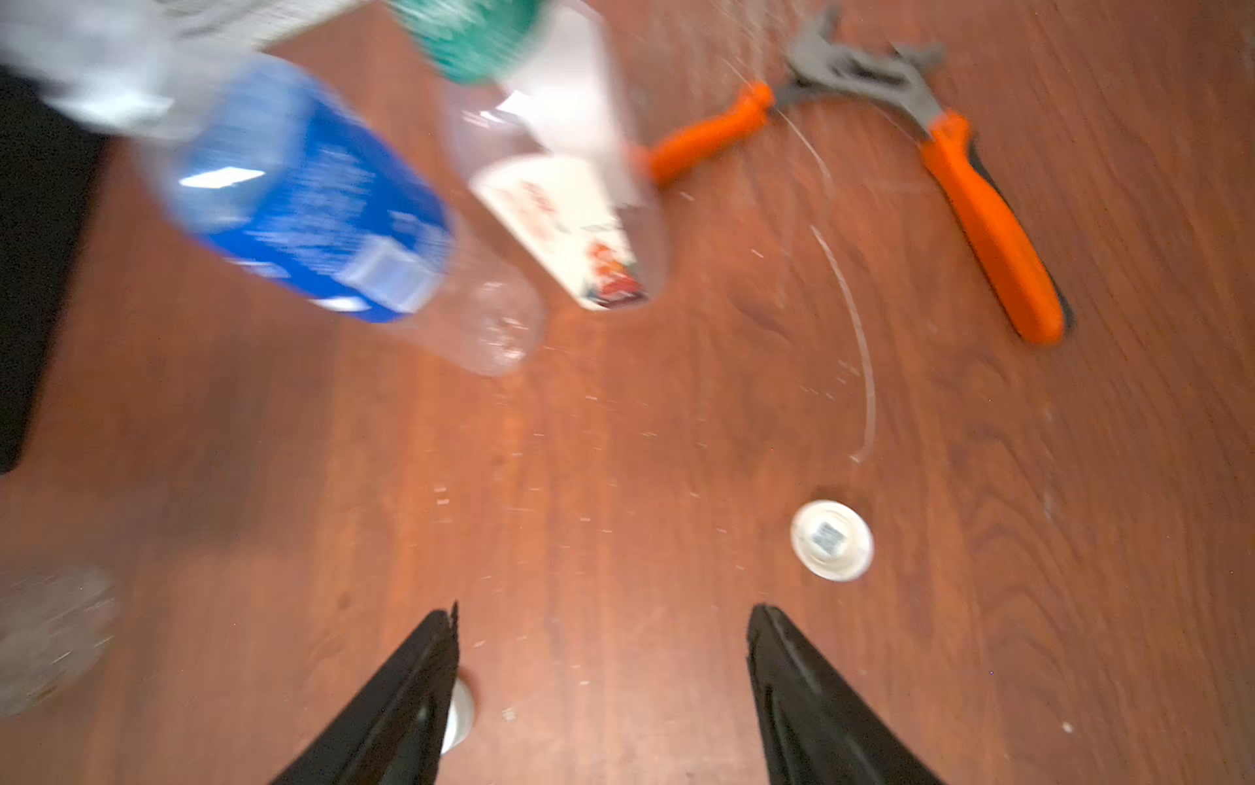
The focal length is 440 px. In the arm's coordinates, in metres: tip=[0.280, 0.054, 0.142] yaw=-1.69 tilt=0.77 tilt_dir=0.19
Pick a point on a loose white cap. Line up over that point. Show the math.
Loose white cap: at (831, 540)
Spot straight below the gripper: (685, 567)
Offset right in the image ≈ 0.067 m
Offset up in the image ≈ 0.013 m
Image right, in the arm's axes = (cos(yaw), sin(yaw)) = (cos(-1.69), sin(-1.69)) = (-0.119, -0.993)
Image up, in the arm's axes = (-sin(yaw), cos(yaw)) = (0.993, -0.119)
Move = offset right × image right + offset up × image up = 0.067 × (-0.119, -0.993) + 0.013 × (0.993, -0.119) = (0.005, -0.068) m
New position = tip + move = (0.280, 0.054) + (0.005, -0.068) = (0.285, -0.014) m
Length of the move = √(0.005² + (-0.068)²) = 0.068 m
Lined up before moving (within 0.02 m)? 0.068 ≥ 0.02, so no
